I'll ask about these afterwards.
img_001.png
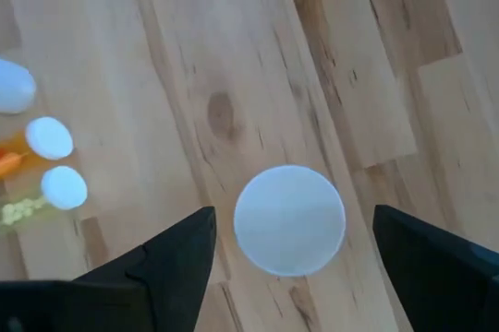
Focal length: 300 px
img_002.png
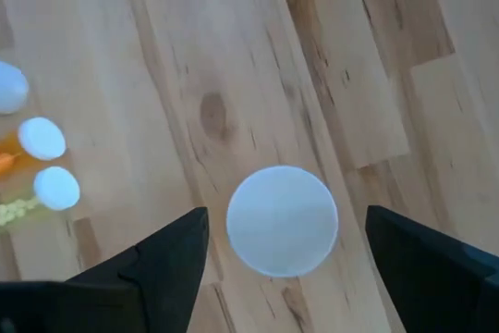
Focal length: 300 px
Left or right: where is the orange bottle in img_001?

left

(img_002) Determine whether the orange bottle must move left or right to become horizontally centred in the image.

right

